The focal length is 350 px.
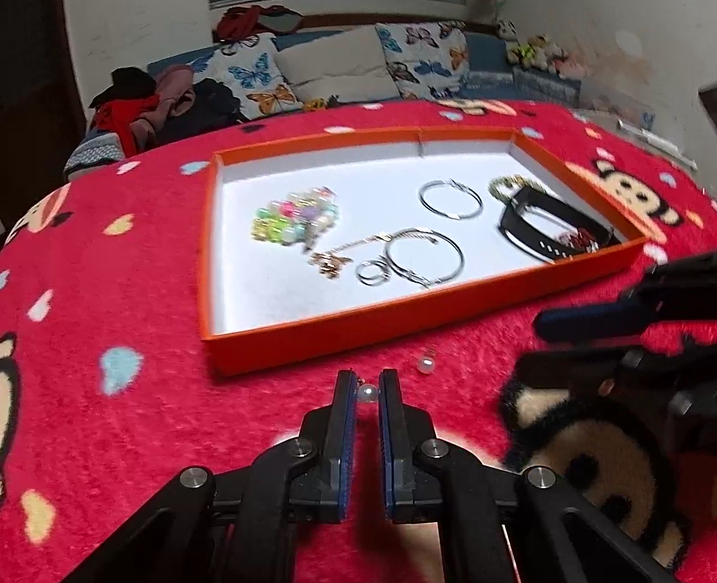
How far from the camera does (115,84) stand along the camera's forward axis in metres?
0.94

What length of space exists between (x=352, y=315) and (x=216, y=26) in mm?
1992

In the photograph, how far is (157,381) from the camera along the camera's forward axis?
0.491 ft

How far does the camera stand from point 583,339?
0.13m

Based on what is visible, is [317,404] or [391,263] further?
[391,263]

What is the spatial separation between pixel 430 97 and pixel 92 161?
1.59 m

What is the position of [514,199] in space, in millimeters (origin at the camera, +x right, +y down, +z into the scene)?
(108, -64, 219)

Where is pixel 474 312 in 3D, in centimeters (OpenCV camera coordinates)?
(6.0, 1.1, 17.2)

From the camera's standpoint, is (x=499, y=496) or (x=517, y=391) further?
(x=517, y=391)

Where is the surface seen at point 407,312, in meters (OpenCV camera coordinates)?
(0.021, 0.010, 0.153)

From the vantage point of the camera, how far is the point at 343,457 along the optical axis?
0.08 metres

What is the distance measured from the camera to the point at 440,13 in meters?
2.08

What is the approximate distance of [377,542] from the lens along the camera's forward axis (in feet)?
0.34

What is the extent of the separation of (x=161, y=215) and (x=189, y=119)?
1164 mm

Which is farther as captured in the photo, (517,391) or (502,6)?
(502,6)

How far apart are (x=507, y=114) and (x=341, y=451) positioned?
0.52m

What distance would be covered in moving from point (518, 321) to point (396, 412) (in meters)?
0.11

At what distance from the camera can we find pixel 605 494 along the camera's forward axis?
4.11 inches

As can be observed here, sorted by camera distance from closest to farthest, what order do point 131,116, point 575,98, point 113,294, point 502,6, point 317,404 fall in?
point 317,404 < point 113,294 < point 131,116 < point 575,98 < point 502,6

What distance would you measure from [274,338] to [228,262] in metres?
0.09

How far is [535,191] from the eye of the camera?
0.24 metres

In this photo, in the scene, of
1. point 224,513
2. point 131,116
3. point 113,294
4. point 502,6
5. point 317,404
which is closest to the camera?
point 224,513

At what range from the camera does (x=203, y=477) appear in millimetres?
66
